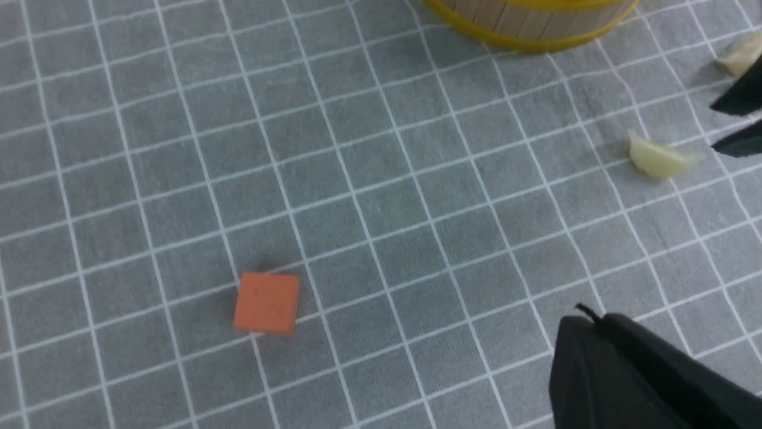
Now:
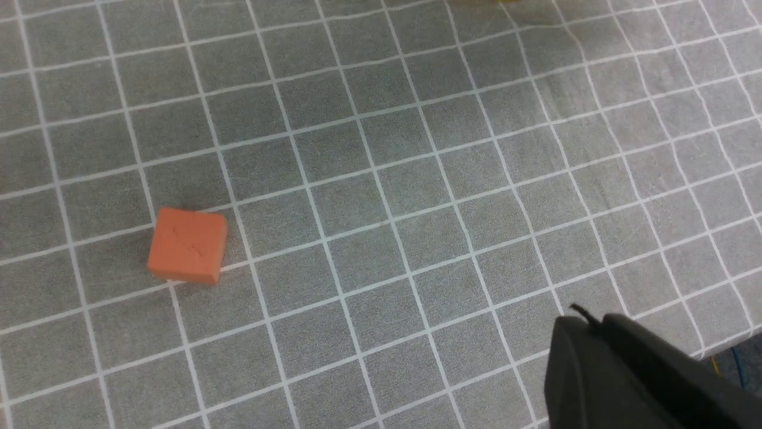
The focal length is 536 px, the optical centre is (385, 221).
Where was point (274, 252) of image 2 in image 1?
[342, 304]
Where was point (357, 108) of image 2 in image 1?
[413, 165]
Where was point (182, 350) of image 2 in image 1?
[264, 396]
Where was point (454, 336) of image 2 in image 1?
[515, 379]
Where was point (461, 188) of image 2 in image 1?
[515, 235]
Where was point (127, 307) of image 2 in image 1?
[215, 359]
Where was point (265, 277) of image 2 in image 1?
[335, 327]
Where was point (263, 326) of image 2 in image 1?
[335, 373]
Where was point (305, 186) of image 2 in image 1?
[368, 241]
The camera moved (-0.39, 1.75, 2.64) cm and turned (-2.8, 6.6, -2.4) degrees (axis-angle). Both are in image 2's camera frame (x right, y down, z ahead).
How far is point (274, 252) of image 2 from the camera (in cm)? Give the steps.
In image 1: (342, 304)
Lens distortion: small
Without the rotation = (342, 304) rotated by (2.8, -6.6, 2.4) degrees = (277, 275)
Shift in y = 275 - 252 = 23 px
Pixels from centre = 275 - 221 = 54 px
Depth = (focal length × move down - pixels from centre × move ahead) / shift = (536 × 1.75 - 54 × 2.64) / 23 = (938 - 142.56) / 23 = 795.44 / 23 = 34.6 cm
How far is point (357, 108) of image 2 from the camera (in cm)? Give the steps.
In image 1: (413, 165)
Lens distortion: small
Without the rotation = (413, 165) rotated by (2.8, -6.6, 2.4) degrees = (354, 138)
Shift in y = 138 - 108 = 30 px
Pixels from centre = 138 - 221 = -83 px
Depth = (focal length × move down - pixels from centre × move ahead) / shift = (536 × 1.75 - (-83) × 2.64) / 30 = (938 - (-219.12)) / 30 = 1157.12 / 30 = 38.6 cm
